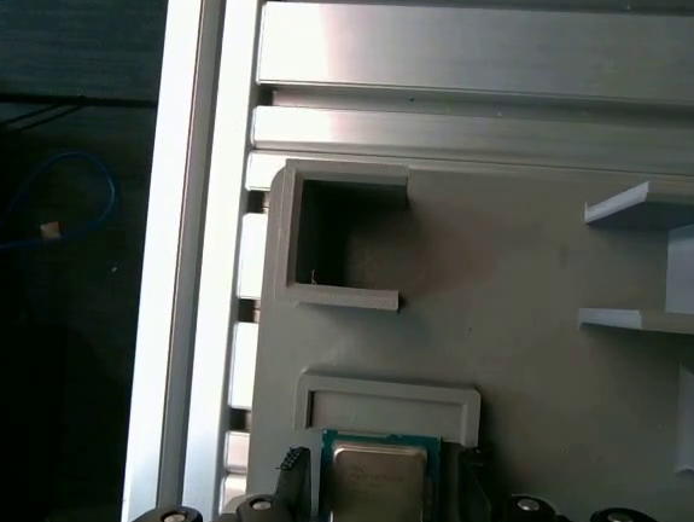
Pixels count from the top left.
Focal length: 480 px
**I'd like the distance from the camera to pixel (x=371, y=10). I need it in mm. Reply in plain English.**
The depth is 177 mm.

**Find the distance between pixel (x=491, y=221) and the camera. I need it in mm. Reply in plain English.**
It's 161 mm away.

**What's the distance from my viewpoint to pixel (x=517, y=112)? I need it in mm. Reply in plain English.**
171 mm.

